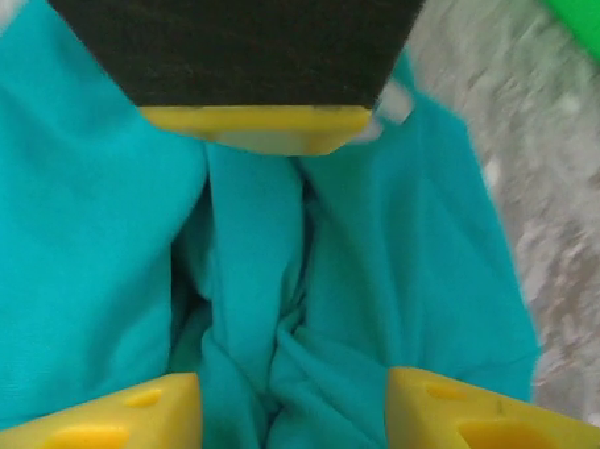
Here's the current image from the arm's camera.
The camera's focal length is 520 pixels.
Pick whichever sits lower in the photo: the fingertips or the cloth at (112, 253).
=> The fingertips
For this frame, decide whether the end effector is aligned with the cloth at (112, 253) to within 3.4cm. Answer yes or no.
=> No
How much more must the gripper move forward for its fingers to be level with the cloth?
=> 6.4cm
